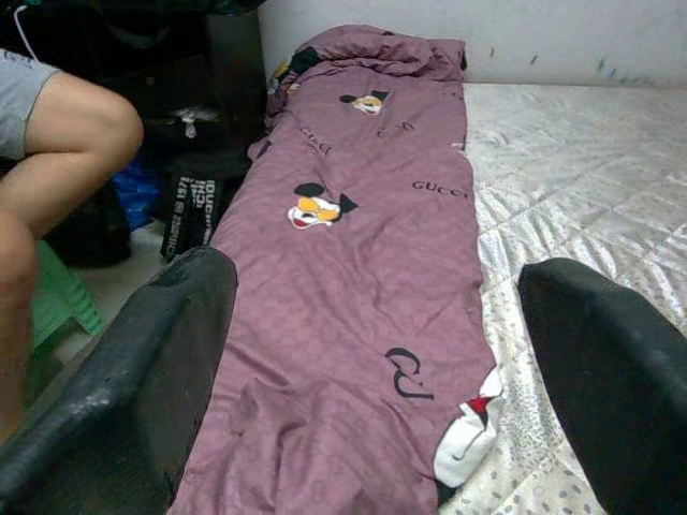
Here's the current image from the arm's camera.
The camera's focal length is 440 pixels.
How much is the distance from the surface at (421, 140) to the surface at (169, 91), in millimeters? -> 620 mm
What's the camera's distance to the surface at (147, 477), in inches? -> 2.5 in
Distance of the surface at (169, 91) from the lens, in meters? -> 1.043 m
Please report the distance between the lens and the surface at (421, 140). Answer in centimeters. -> 91.7 cm
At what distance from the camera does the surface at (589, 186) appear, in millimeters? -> 832 mm
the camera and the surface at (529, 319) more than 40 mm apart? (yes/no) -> yes
